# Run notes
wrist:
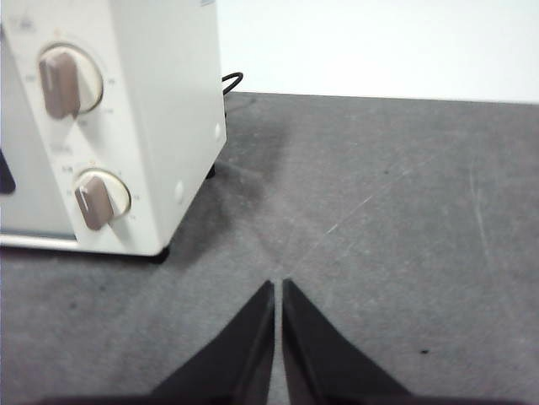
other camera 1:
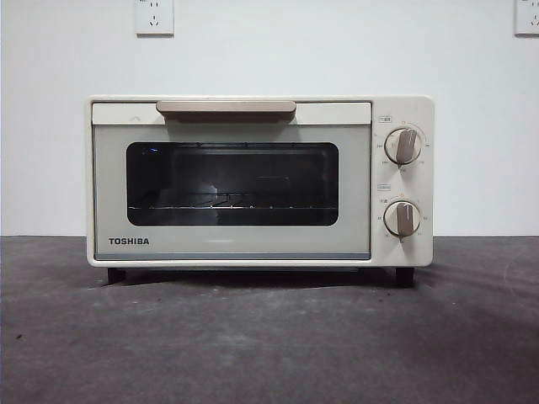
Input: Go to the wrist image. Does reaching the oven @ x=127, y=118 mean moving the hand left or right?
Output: Looks like left.
